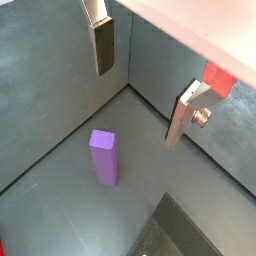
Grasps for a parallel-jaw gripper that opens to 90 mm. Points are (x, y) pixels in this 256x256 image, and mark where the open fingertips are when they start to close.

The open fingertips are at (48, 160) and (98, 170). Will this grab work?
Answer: No

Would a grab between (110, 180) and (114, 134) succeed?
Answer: Yes

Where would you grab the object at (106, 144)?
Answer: [[79, 158], [128, 151]]

